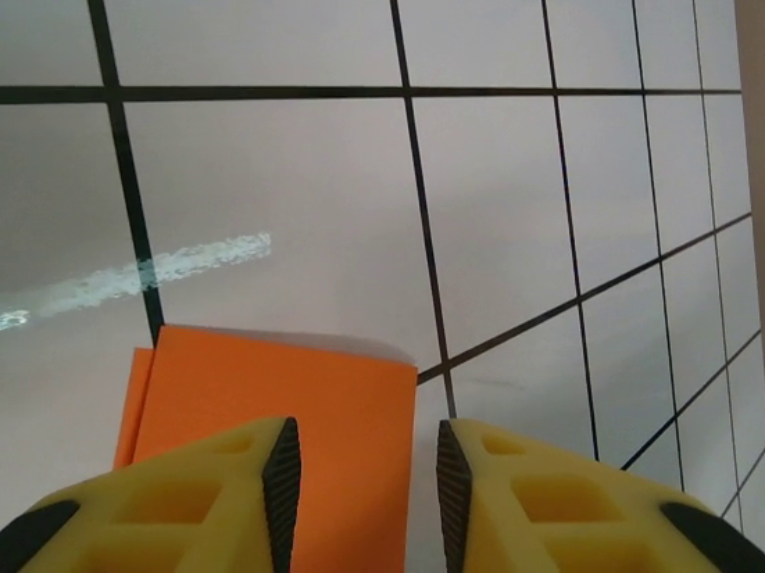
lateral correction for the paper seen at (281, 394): left
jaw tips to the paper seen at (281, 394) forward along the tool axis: 5.2 centimeters
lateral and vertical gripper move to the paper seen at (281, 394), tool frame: 2.4 centimeters left, 3.6 centimeters down
